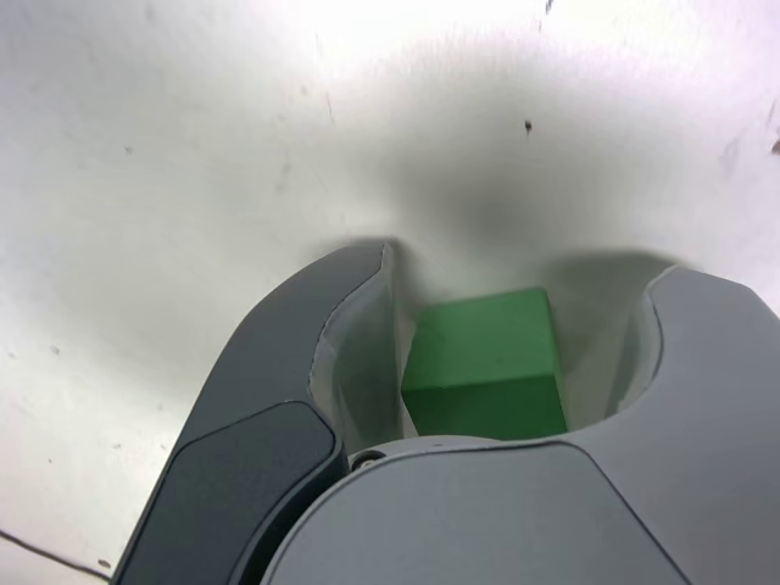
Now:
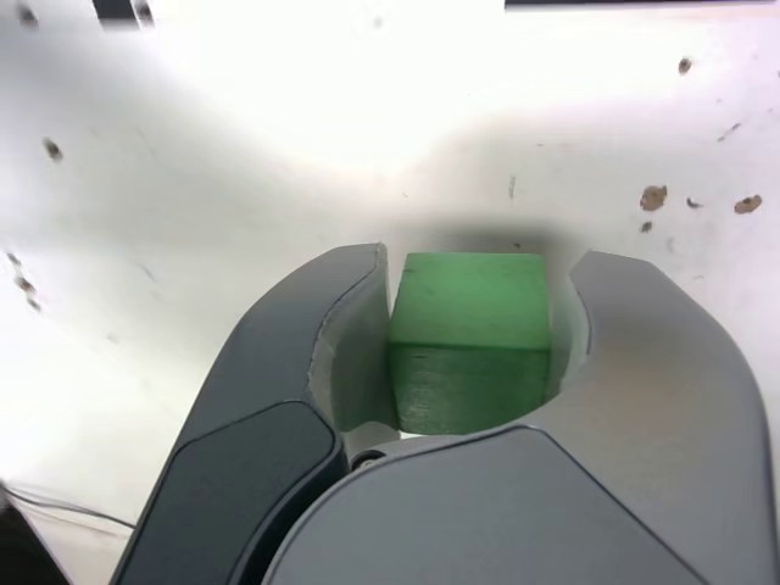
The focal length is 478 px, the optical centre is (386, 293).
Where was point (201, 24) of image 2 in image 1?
out of view
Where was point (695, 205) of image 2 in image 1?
out of view
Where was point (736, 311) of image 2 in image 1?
out of view
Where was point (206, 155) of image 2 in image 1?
out of view
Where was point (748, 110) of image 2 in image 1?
out of view
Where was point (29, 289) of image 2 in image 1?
out of view
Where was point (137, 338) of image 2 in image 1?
out of view
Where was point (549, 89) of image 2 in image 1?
out of view
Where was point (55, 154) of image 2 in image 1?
out of view
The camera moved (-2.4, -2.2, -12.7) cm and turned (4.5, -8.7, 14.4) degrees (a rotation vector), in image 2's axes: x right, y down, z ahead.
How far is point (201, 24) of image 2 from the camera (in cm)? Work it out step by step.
Match in image 1: out of view, so can't triangulate
Depth ~ 21.8 cm
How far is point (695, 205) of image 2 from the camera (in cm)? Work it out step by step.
Match in image 1: out of view, so can't triangulate
Depth ~ 21.7 cm
